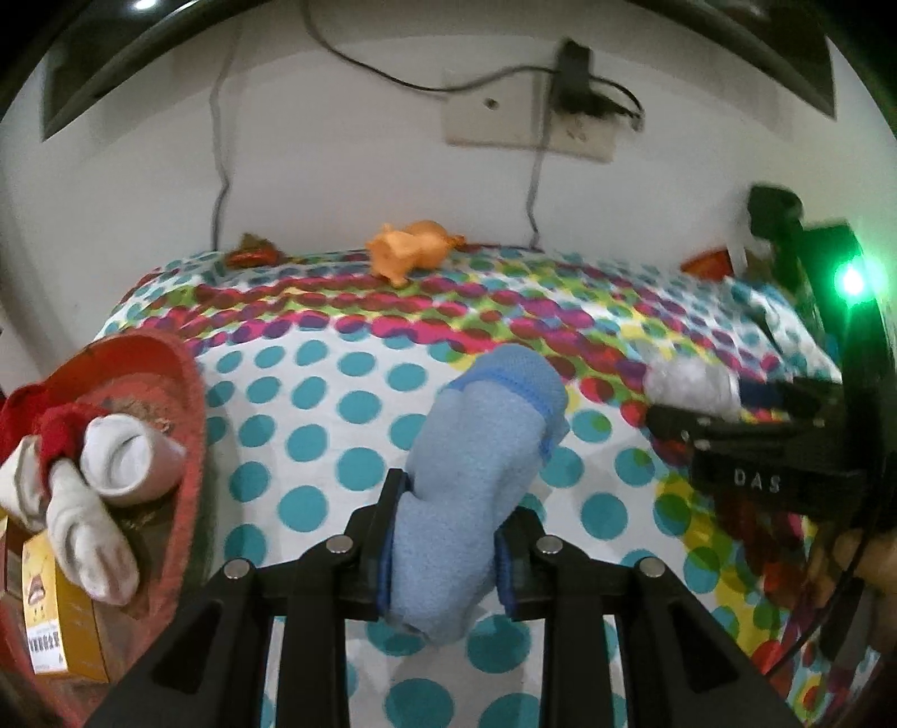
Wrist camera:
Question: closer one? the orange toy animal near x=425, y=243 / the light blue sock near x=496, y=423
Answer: the light blue sock

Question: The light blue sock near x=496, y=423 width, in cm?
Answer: 3 centimetres

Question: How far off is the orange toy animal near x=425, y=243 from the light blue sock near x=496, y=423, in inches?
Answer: 9 inches

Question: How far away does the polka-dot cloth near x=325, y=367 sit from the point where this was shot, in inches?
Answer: 8 inches

